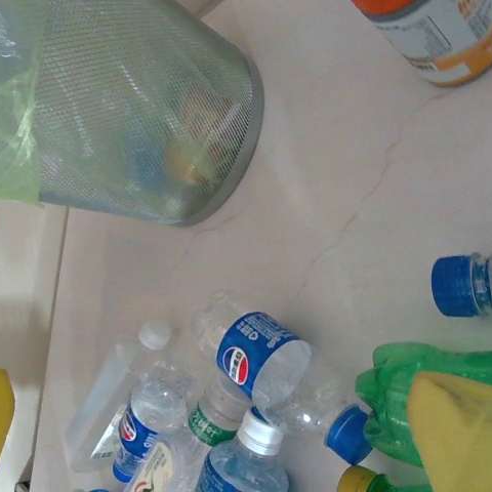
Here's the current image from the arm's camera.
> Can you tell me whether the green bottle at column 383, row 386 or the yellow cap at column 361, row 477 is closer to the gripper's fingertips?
the green bottle
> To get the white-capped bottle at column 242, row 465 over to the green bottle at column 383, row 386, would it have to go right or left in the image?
right
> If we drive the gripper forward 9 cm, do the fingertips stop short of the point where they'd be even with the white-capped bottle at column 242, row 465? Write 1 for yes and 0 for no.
1
